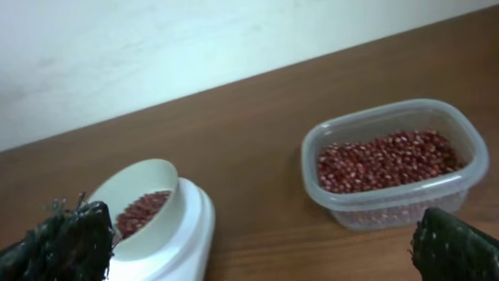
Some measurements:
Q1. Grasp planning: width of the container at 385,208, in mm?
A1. 159

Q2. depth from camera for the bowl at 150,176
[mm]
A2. 401

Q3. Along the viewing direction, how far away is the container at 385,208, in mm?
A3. 264

